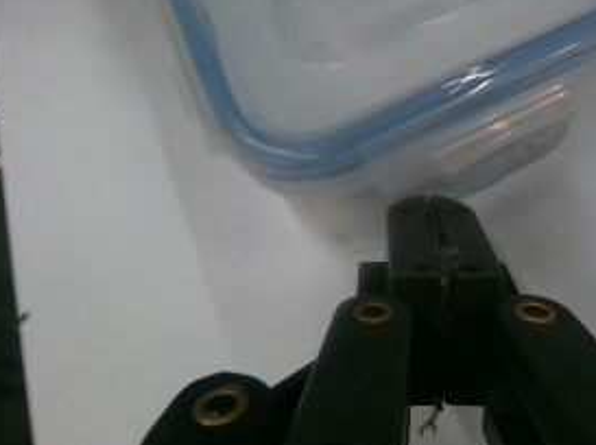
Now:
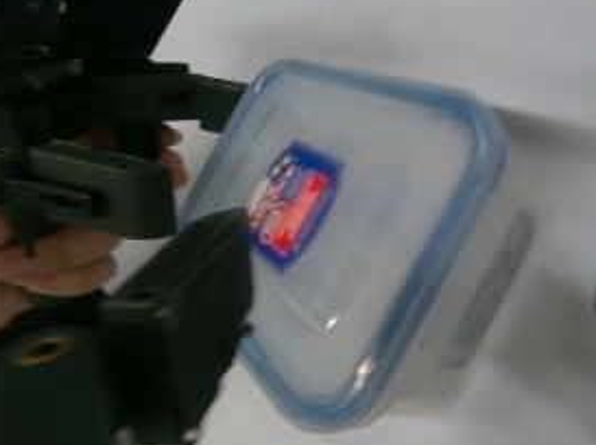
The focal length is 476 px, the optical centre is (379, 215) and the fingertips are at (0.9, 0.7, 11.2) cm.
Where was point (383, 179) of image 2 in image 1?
out of view
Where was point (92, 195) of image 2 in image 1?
out of view
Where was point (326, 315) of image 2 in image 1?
[334, 52]
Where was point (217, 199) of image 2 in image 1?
out of view
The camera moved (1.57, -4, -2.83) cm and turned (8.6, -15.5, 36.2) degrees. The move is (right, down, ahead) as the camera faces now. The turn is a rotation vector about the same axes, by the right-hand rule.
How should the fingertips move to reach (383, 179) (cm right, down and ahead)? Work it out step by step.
Same point in image 1: out of view, so can't triangulate
Estimated depth ≈ 12.4 cm
Right of the camera = (x − centre x) × depth ÷ focal length = (383 − 379) × 12.4 ÷ 476 = 0.1 cm
Down from the camera = (y − centre y) × depth ÷ focal length = (179 − 215) × 12.4 ÷ 476 = -0.9 cm
From the fingertips = (right, down, depth) − fingertips = (0.1, -0.9, 12.4) − (0.9, 0.7, 11.2) = (-0.8, -1.6, 1.2) cm
Between the fingers? no
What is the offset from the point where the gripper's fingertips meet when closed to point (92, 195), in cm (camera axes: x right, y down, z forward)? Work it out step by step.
Same point in image 1: out of view, so can't triangulate
Estimated depth ≈ 12.9 cm
Right of the camera = (x − centre x) × depth ÷ focal length = (92 − 379) × 12.9 ÷ 476 = -7.8 cm
Down from the camera = (y − centre y) × depth ÷ focal length = (195 − 215) × 12.9 ÷ 476 = -0.5 cm
From the fingertips = (right, down, depth) − fingertips = (-7.8, -0.5, 12.9) − (0.9, 0.7, 11.2) = (-8.7, -1.2, 1.7) cm
Between the fingers? no
